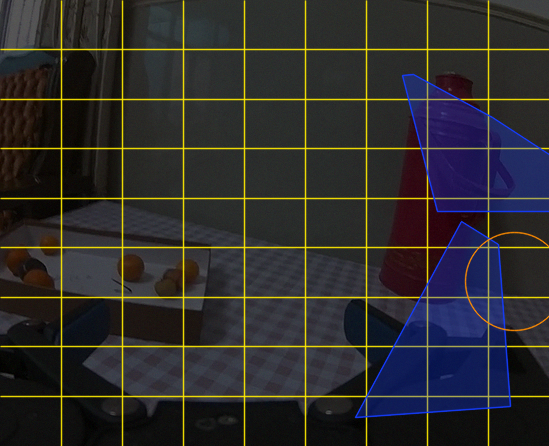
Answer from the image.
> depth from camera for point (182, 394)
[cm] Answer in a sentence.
Point (182, 394) sits about 29.4 cm away.
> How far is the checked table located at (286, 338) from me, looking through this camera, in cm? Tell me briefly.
Looks like 41.6 cm.
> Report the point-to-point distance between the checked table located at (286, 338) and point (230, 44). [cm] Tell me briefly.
62.9 cm
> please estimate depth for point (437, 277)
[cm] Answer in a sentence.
It's about 54.2 cm away.
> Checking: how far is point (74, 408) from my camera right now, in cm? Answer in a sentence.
It's about 4.9 cm away.
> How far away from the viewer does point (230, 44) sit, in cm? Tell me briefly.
Roughly 73.4 cm from the viewpoint.
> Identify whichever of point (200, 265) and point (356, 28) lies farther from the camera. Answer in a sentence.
My answer is point (356, 28).
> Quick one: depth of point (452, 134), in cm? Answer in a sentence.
It's roughly 49.4 cm from the lens.
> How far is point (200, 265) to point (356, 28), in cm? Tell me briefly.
Just about 54.3 cm.
